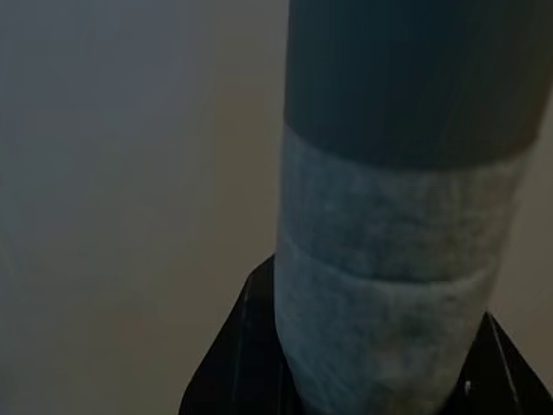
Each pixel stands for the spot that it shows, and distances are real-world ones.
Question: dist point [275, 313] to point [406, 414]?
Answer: around 1.9 cm

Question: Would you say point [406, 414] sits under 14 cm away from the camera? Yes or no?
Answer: yes

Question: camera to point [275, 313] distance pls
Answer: around 7.4 cm

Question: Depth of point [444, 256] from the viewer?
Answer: around 5.5 cm

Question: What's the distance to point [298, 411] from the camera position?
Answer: around 6.8 cm

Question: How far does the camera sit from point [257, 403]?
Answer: around 6.5 cm

